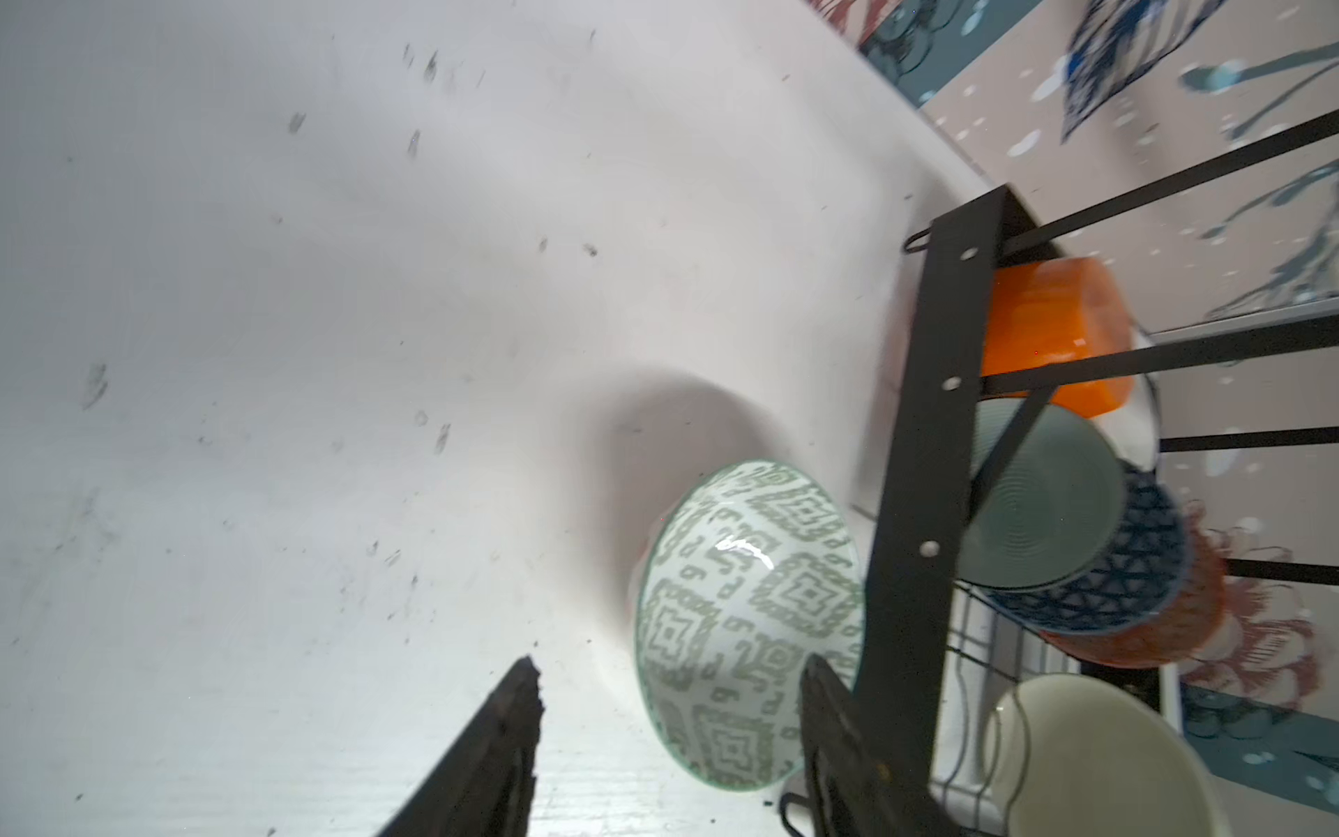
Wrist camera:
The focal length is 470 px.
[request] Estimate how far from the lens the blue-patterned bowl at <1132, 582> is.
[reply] Estimated at 27 centimeters.
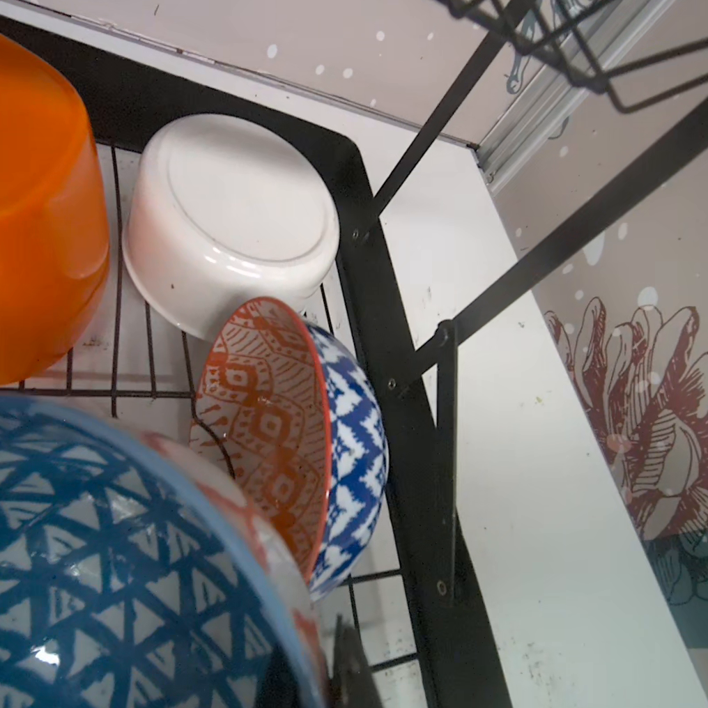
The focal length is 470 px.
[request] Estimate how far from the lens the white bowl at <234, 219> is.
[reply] Estimated at 22 centimeters.
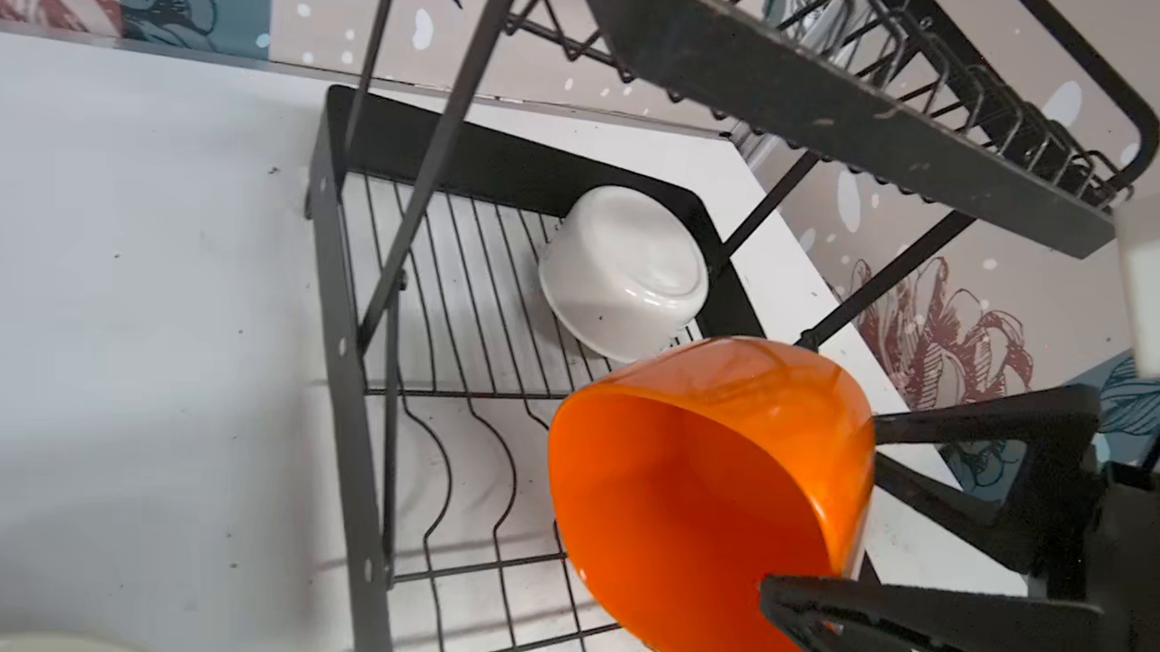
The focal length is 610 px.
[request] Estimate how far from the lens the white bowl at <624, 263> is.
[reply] Estimated at 36 centimeters.
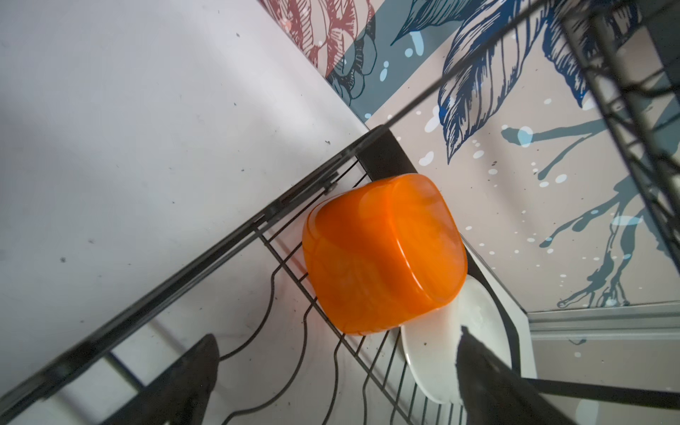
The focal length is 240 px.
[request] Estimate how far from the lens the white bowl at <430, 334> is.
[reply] Estimated at 20 centimeters.
